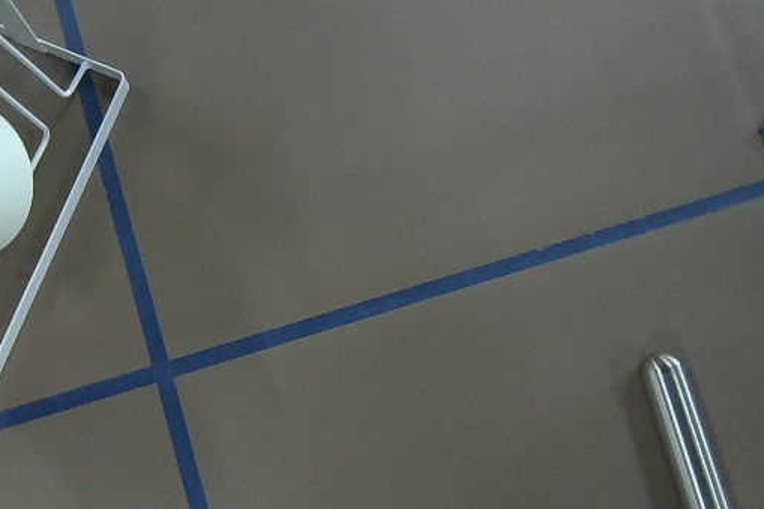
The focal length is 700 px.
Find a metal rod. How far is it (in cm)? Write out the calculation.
Location: (673, 400)
Edge pixels: (680, 491), (719, 479)
Apparent size = √((719 - 680)² + (491 - 479)²) = 41 px
Actual size ≈ 2.3 cm
Depth = focal length × actual size / apparent size = 700 × 2.3 / 41 = 39.3 cm
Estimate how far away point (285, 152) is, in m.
0.422
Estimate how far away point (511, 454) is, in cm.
40.1
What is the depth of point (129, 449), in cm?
38.9
